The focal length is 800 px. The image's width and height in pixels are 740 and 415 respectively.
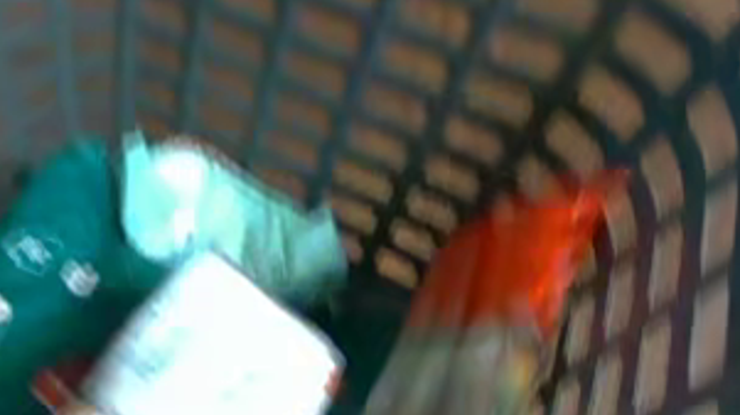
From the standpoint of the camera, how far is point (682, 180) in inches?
10.51

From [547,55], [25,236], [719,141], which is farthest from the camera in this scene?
[25,236]

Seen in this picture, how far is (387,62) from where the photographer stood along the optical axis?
30.3cm

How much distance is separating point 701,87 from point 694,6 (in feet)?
0.079

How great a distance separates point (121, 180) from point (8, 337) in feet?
0.277

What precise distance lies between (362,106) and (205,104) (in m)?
0.071

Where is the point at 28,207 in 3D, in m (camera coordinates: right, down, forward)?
(-0.148, 0.000, 0.327)

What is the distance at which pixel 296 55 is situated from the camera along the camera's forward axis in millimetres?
313

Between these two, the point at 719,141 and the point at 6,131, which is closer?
the point at 719,141

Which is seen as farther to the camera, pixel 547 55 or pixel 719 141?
pixel 547 55

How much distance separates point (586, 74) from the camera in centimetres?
28.3

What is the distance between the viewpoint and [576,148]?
301 mm

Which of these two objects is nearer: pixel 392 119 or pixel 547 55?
pixel 547 55

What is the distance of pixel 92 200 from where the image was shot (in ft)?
1.101

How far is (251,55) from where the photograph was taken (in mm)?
318

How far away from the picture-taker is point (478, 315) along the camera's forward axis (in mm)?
317

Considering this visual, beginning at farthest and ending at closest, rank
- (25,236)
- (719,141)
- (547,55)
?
(25,236), (547,55), (719,141)

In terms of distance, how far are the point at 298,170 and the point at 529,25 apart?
12.2 cm

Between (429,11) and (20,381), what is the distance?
0.214 meters

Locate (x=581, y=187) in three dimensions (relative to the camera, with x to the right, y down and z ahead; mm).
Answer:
(73, -7, 306)

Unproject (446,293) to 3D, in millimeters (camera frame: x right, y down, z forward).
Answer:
(29, 35, 338)

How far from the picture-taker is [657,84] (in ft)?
0.891

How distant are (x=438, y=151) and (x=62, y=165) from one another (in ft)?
0.542
